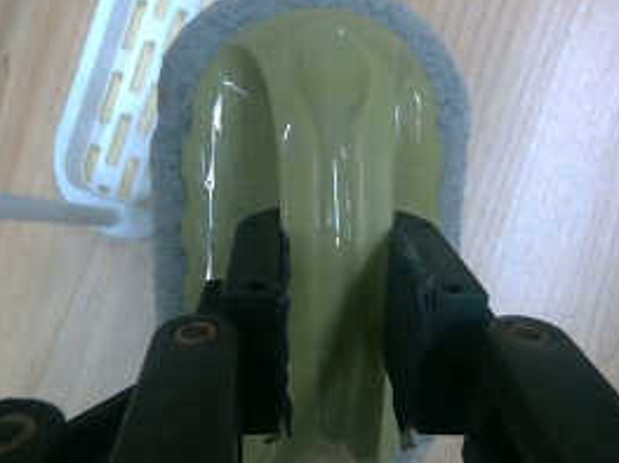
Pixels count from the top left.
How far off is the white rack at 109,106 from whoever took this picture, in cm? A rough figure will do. 22 centimetres
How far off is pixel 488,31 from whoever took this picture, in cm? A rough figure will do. 21 centimetres
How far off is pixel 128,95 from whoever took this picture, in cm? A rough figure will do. 22 centimetres
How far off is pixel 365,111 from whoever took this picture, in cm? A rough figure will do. 10 centimetres
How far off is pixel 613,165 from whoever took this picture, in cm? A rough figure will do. 21 centimetres
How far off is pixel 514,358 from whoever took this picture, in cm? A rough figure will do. 7 centimetres
